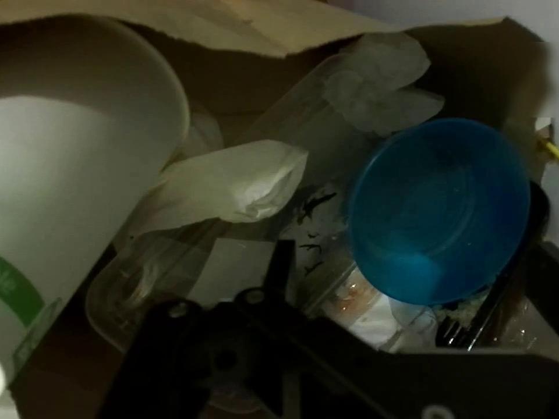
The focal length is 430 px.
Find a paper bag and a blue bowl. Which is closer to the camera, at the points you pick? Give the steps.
Paper bag: at (290, 31), depth ≈ 17.6 cm
Blue bowl: at (439, 212), depth ≈ 31.3 cm
Comparison: 17.6 < 31.3
Closer: paper bag
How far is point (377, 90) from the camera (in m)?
0.281
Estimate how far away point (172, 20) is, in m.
0.145
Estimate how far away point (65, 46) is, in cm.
15.4
